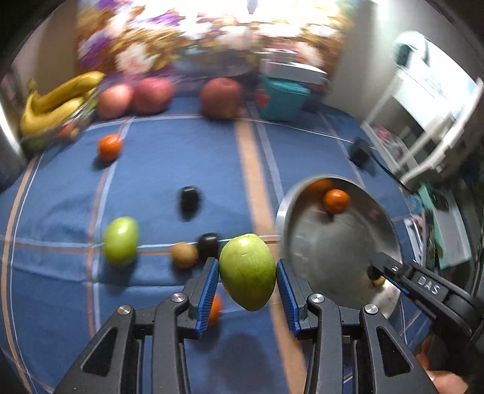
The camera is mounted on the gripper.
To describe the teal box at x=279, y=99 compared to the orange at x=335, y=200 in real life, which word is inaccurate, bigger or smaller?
Smaller

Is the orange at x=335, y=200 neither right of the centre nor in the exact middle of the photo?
No

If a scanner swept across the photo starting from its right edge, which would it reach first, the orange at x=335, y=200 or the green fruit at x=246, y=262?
The orange

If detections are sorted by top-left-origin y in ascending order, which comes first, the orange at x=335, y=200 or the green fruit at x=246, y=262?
The orange

